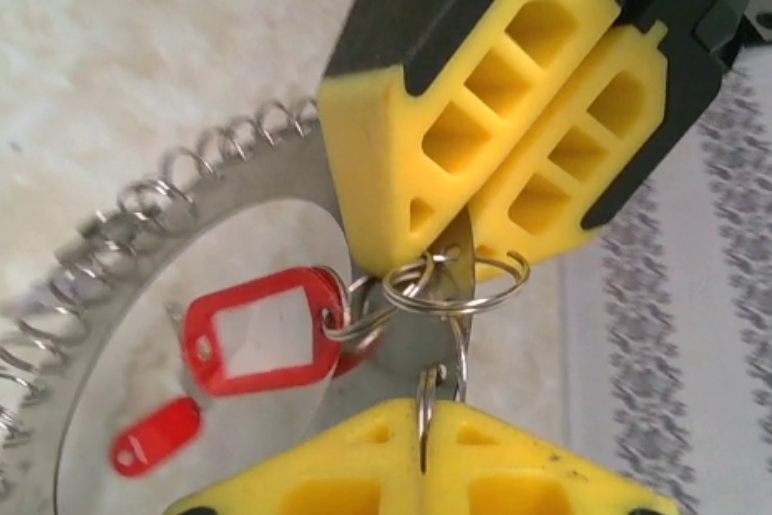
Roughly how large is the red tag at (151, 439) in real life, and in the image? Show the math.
Real size ~ 4.5 cm
Edges: (113, 467), (198, 407)
Size in pixels = sqrt((198 - 113)**2 + (467 - 407)**2) = 104 px
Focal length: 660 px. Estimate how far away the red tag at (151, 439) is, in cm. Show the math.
Distance = focal length * real size / size in pixels = 660 * 4.5 / 104 = 28.6 cm
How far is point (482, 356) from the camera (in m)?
0.56
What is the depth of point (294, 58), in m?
0.48
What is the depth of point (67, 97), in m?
0.32
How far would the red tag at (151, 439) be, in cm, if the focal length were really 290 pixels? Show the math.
Distance = focal length * real size / size in pixels = 290 * 4.5 / 104 = 12.5 cm
